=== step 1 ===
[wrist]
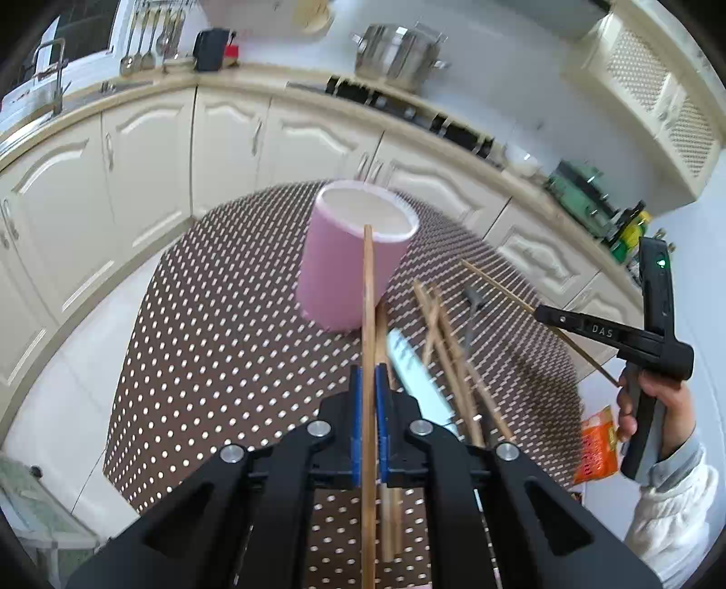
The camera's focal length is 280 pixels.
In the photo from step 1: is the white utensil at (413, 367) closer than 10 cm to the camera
No.
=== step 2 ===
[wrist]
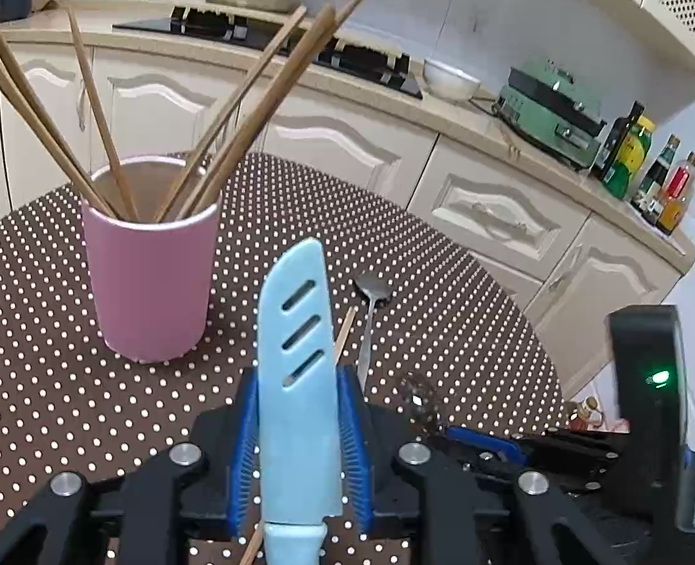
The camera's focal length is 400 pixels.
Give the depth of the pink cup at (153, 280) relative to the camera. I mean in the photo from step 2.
About 19.5 cm.
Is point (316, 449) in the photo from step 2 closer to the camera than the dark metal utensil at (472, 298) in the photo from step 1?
Yes.
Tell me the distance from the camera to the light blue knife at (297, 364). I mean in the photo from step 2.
About 12.1 cm.
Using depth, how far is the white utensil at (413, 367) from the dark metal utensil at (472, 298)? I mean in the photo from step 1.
About 15.5 cm.
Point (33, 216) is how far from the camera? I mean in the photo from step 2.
About 28.8 cm.
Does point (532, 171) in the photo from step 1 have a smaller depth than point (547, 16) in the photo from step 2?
Yes.
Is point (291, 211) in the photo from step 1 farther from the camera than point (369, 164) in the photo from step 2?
No.
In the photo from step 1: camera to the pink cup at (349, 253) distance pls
About 19.3 cm.
